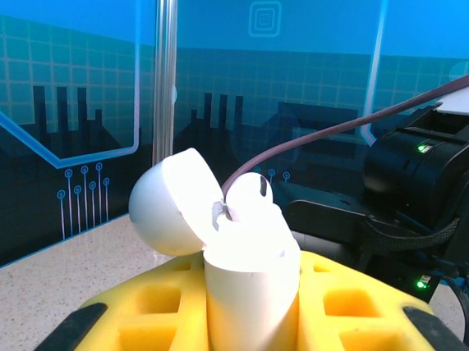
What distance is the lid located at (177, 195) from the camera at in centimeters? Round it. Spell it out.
Seven centimetres

